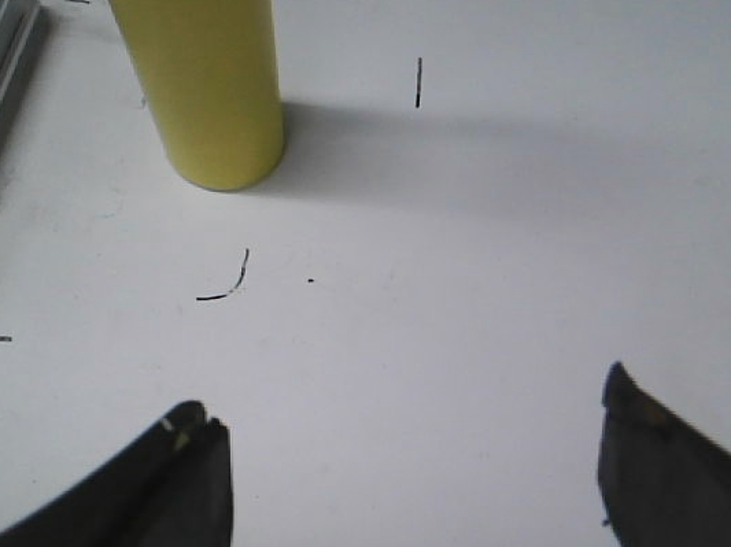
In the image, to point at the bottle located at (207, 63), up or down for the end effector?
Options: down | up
up

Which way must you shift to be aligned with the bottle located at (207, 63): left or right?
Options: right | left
left

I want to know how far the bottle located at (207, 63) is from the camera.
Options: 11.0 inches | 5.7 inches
11.0 inches

